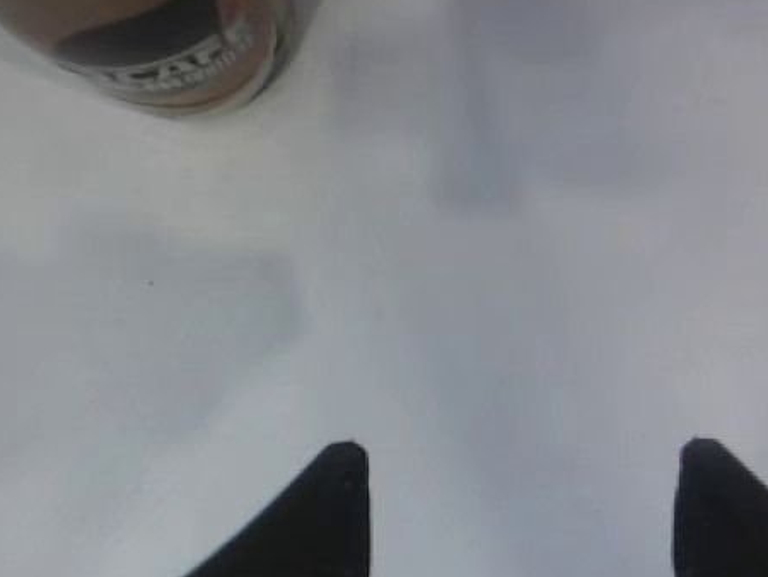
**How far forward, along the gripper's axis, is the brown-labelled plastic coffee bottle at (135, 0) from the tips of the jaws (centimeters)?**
5.0 cm ahead.

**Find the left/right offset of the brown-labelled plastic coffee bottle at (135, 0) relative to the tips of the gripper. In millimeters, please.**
My estimate is 66 mm to the left.

